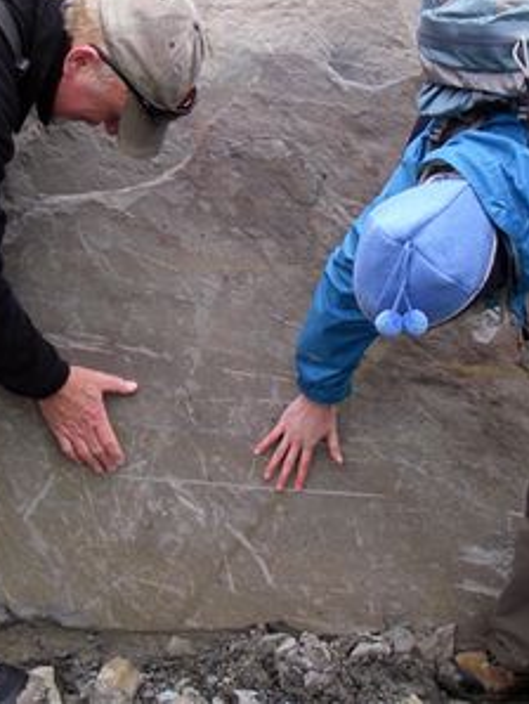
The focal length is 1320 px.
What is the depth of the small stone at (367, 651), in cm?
415.2
